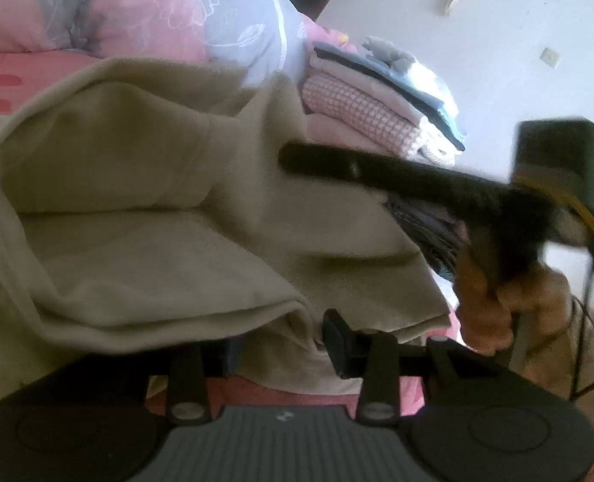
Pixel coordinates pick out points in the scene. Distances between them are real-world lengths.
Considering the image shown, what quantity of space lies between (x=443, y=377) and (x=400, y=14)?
6.352ft

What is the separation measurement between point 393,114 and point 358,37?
151.1cm

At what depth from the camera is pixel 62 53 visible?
1.171ft

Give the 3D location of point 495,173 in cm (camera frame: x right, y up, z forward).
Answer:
(88.1, 30.0, 121.1)

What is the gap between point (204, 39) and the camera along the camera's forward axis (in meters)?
0.456

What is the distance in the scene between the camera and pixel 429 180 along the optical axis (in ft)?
0.428

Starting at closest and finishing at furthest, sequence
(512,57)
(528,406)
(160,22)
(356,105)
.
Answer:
1. (528,406)
2. (160,22)
3. (356,105)
4. (512,57)

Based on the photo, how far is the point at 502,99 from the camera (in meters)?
1.139

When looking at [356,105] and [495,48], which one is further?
[495,48]

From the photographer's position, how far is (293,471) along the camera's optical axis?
0.044 meters

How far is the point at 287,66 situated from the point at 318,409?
64.5 centimetres

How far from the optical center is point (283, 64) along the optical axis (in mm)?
570

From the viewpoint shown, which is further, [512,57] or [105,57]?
[512,57]

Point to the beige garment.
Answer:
[160, 224]

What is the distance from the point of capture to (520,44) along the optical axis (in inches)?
40.26

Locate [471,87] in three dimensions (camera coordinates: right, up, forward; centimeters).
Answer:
(82.5, 71.8, 122.8)

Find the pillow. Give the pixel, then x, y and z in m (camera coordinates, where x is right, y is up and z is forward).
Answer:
(212, 21), at (-0.138, 0.370, 0.436)

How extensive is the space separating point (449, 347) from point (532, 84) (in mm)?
1580

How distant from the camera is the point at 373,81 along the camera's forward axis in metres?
0.482
